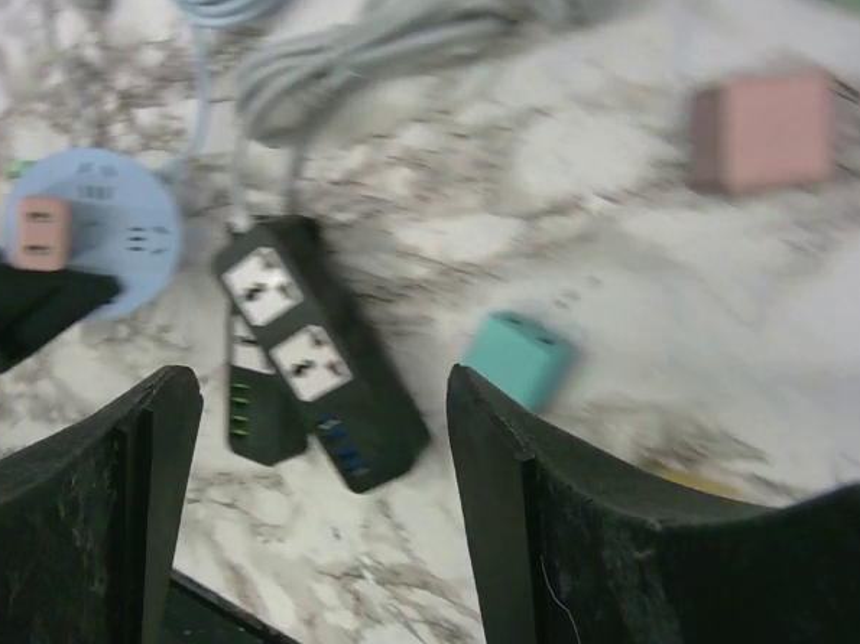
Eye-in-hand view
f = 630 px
(1) To push the round blue socket away from the pink charger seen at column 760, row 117, which side of the round blue socket does my hand go on, left or right, from the camera's view?
Solution: Right
(2) If the round blue socket and the pink charger swapped places, would the round blue socket end up farther from the camera than it is now?
Solution: No
(3) Which of the two gets the larger horizontal pixel coordinate, the pink charger or the round blue socket?
Solution: The pink charger
